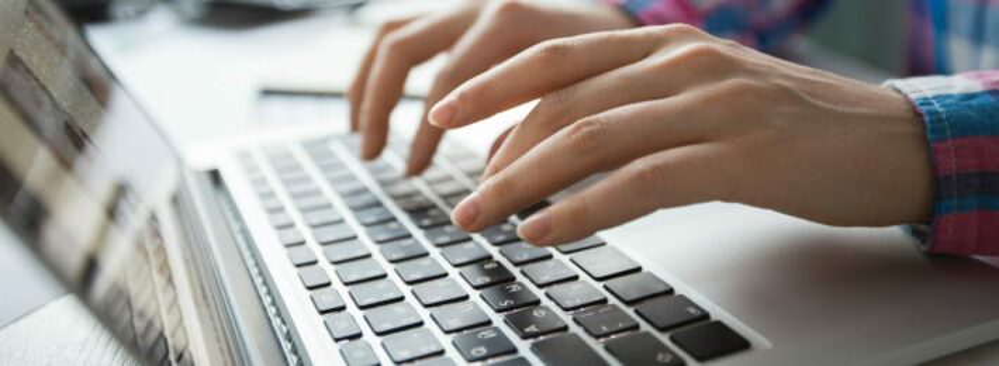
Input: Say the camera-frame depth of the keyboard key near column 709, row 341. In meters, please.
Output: 0.349 meters
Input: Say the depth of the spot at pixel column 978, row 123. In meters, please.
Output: 0.397 meters
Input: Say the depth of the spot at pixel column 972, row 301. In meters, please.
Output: 0.368 meters
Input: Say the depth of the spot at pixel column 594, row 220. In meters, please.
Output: 0.376 meters
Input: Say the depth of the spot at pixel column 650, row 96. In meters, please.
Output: 0.400 meters
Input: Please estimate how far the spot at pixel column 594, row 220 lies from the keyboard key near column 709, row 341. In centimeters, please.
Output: 4.7 centimeters
